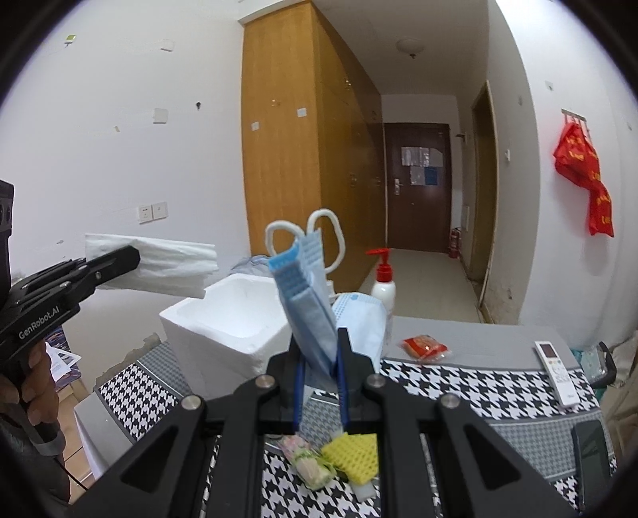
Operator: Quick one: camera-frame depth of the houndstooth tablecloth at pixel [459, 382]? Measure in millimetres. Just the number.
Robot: 328
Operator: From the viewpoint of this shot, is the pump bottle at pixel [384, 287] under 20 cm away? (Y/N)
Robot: N
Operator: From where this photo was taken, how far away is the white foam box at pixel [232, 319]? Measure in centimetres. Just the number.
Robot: 39.0
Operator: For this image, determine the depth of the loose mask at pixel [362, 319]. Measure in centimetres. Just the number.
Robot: 16.0
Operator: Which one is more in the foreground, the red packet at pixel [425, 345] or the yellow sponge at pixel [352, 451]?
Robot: yellow sponge
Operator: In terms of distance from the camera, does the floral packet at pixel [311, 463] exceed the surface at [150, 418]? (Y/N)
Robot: N
